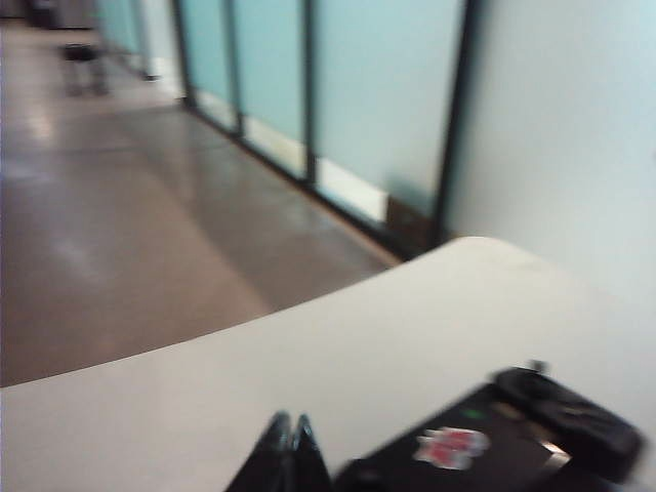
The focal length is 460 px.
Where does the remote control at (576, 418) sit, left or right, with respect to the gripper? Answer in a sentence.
Relative to the end effector, the remote control at (576, 418) falls on the right.
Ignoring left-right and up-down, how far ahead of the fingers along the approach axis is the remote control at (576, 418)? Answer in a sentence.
Moving straight along its axis, the tool tip reaches the level of the remote control at (576, 418) after 17.0 centimetres.
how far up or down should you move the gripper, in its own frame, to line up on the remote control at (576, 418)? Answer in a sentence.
For the arm to point straight at the remote control at (576, 418), its up/down shift in the gripper frame is 18.9 centimetres down.
